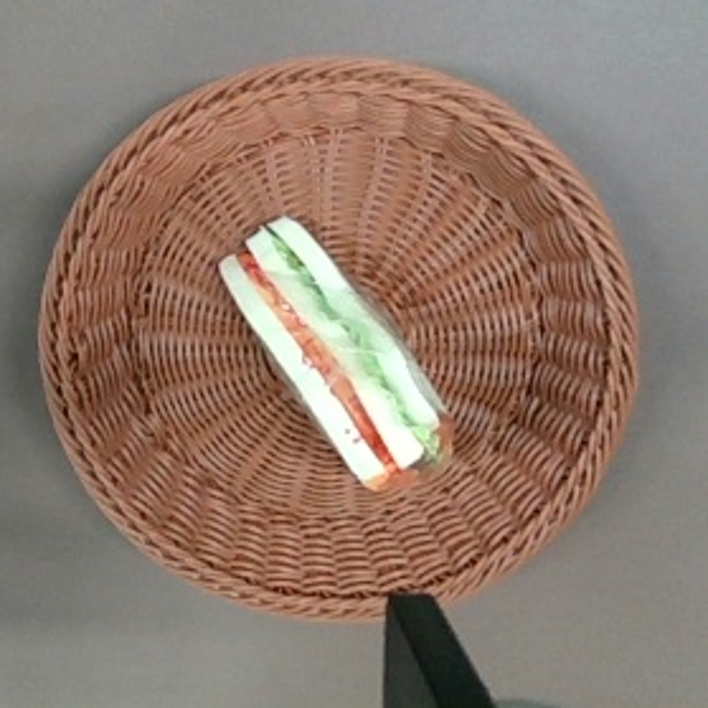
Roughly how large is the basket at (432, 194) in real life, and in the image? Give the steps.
Actual size ≈ 29.0 cm
Edges: (41, 338), (635, 338)
Size in pixels = 635 − 41 = 594 px
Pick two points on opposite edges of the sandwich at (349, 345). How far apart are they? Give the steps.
Actual size ≈ 5.2 cm
Edges: (292, 386), (386, 319)
Size in pixels = √((386 − 292)² + (386 − 319)²) = 115 px
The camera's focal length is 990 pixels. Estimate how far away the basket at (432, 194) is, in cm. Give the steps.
Distance from the camera = focal length × actual size / size in pixels = 990 × 29.0 / 594 = 48.3 cm
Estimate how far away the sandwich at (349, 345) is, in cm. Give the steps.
Distance from the camera = focal length × actual size / size in pixels = 990 × 5.2 / 115 = 44.8 cm
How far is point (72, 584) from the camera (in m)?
0.60
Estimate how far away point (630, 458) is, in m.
0.54
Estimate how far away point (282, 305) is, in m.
0.47
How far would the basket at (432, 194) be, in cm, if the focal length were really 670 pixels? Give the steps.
Distance from the camera = focal length × actual size / size in pixels = 670 × 29.0 / 594 = 32.7 cm
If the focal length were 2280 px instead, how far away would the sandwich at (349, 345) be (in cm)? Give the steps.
Distance from the camera = focal length × actual size / size in pixels = 2280 × 5.2 / 115 = 103.1 cm
